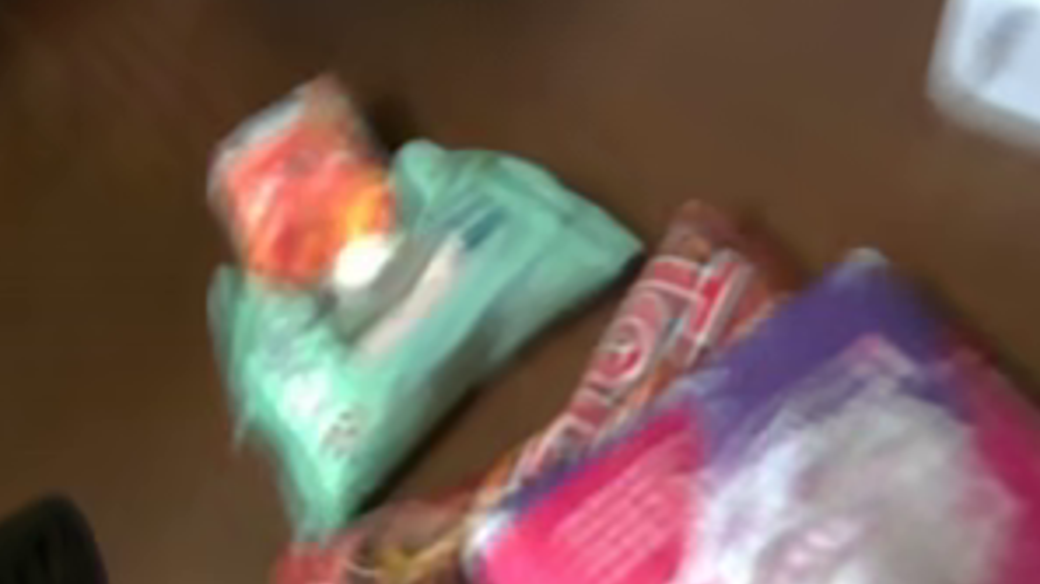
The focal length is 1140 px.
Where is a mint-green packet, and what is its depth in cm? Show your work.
Pixel: (348, 379)
Opposite edges: (244, 432), (535, 168)
Size in pixels = sqrt((535 - 244)^2 + (432 - 168)^2) = 393 px
Actual size: about 11.6 cm
Distance from the camera = focal length * actual size / size in pixels = 1140 * 11.6 / 393 = 33.6 cm
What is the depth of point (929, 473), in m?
0.267
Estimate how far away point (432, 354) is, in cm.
32.6
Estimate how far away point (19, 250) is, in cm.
39.8
